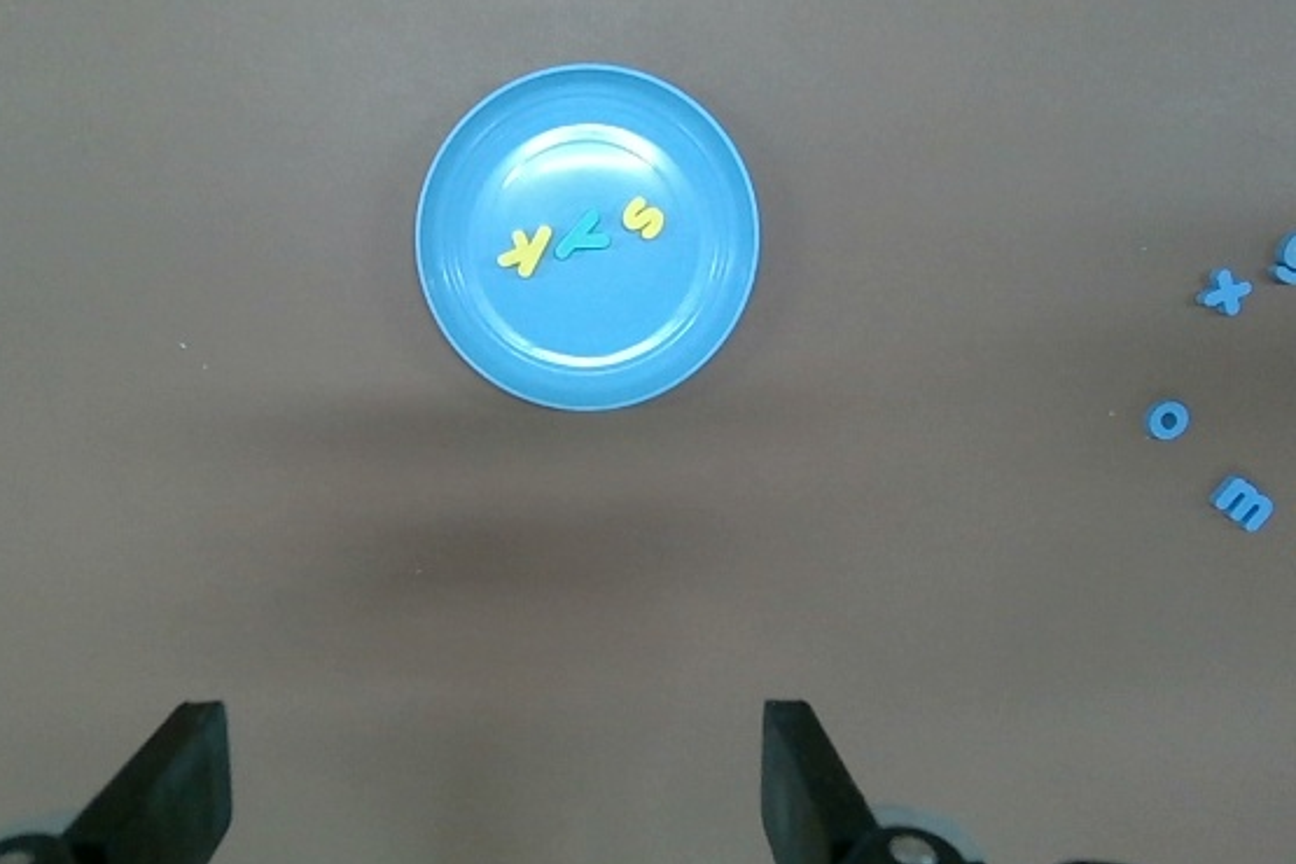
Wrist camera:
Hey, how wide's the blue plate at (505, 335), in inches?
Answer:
7.8 in
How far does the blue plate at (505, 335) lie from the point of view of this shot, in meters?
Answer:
0.540 m
